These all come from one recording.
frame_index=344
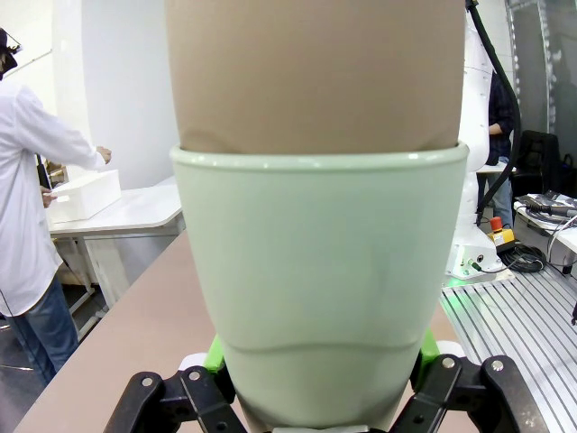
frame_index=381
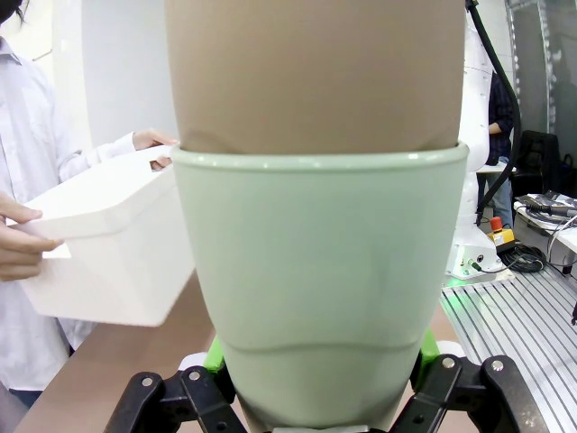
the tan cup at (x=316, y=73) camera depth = 5.1 centimetres
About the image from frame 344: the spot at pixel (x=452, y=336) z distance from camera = 41.5 centimetres
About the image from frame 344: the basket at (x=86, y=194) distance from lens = 121.2 centimetres
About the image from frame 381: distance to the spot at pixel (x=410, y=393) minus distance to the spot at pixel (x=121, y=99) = -162.9 centimetres
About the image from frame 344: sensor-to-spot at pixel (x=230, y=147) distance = 6.2 centimetres
